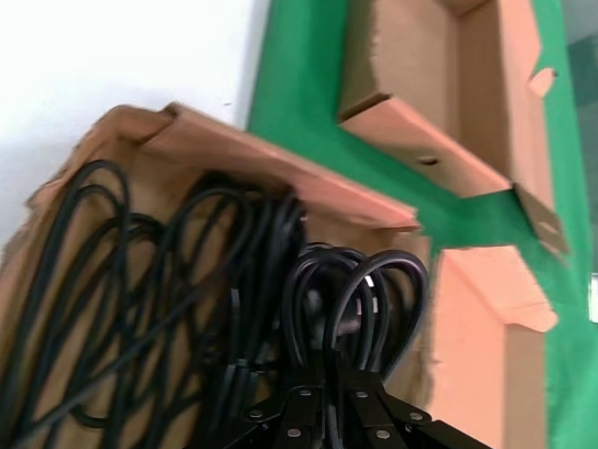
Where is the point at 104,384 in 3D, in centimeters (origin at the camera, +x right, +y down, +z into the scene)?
(-8.6, 7.1, 19.6)

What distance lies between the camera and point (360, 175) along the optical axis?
334mm

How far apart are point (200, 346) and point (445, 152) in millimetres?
236

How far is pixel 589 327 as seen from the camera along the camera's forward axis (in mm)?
534

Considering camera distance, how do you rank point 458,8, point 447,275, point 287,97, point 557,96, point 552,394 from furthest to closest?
point 557,96, point 458,8, point 552,394, point 447,275, point 287,97

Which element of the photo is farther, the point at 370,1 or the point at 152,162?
the point at 370,1

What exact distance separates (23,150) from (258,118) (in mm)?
135

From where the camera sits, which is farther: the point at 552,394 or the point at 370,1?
the point at 552,394

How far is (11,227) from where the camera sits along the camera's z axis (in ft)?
0.64

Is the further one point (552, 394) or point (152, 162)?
point (552, 394)

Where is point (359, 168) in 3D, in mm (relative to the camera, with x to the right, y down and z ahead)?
(47, -44, 335)

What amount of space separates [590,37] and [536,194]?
12.861 ft

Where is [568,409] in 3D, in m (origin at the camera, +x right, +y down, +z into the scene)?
(0.289, 0.199, 0.451)

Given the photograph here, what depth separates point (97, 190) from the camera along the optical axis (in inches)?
7.92

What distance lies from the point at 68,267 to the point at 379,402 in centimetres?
15.0

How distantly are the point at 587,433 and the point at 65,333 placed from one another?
53.4 cm

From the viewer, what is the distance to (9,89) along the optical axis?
0.20m

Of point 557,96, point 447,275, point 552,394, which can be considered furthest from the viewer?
point 557,96

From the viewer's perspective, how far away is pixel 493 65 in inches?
17.29

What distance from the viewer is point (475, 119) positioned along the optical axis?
1.421ft

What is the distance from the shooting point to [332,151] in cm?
32.0

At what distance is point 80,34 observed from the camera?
0.760 feet

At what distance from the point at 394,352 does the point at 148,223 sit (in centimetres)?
16.2
